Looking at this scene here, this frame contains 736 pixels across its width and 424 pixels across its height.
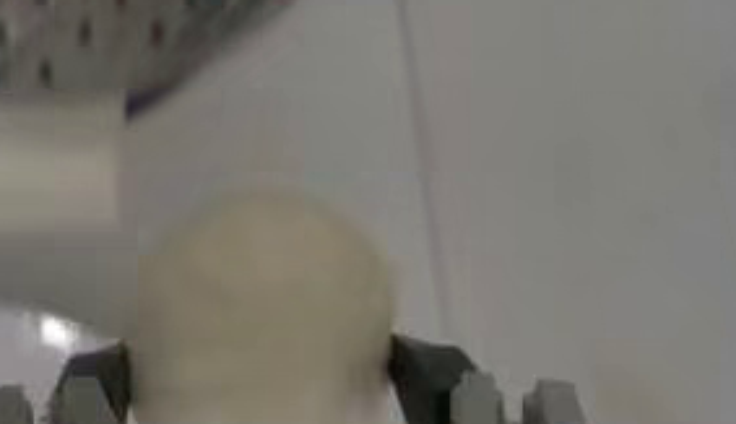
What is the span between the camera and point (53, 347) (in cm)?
44.0

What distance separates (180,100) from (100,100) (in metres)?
0.239

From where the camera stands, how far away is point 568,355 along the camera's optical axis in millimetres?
553

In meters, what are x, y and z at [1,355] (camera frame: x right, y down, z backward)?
(-0.191, 0.075, -0.426)

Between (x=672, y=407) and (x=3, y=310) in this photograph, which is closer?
(x=3, y=310)

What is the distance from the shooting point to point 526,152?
0.566 m

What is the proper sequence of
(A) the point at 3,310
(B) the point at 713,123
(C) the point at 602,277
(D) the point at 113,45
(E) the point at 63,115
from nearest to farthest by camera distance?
(E) the point at 63,115, (D) the point at 113,45, (A) the point at 3,310, (B) the point at 713,123, (C) the point at 602,277

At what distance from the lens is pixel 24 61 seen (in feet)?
1.059

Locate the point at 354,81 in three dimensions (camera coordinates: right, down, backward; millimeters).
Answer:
(-11, -90, -597)

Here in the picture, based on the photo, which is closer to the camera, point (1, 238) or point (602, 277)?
point (1, 238)

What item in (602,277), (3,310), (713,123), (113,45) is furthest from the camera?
(602,277)

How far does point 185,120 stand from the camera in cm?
52.0

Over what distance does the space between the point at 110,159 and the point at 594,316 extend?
1.120 ft

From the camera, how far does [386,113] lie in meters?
0.609

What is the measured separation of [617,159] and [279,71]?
21.4cm

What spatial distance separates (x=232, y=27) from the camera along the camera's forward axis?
12.15 inches

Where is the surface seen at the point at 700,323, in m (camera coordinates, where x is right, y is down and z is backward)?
(0.173, 0.058, -0.490)

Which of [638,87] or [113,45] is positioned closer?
[113,45]

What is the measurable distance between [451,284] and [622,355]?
0.132 metres

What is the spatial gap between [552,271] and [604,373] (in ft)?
0.218

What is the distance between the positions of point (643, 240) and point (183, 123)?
274 millimetres

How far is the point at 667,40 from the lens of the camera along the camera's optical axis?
49.5cm

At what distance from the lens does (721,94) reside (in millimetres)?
474
